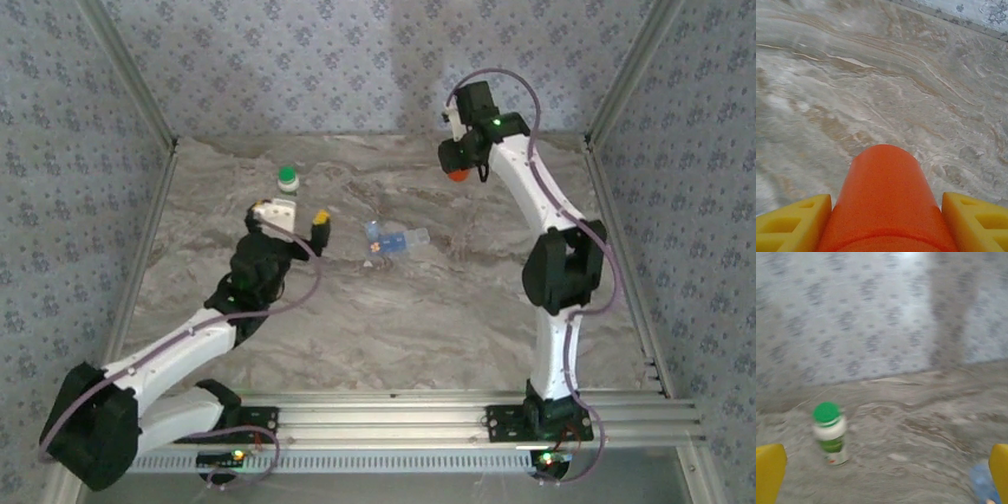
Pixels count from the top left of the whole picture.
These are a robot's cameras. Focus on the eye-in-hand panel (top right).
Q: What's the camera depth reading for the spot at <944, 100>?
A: 30 centimeters
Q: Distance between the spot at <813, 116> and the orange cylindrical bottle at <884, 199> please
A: 23 centimeters
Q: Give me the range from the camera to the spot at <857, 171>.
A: 11 centimeters
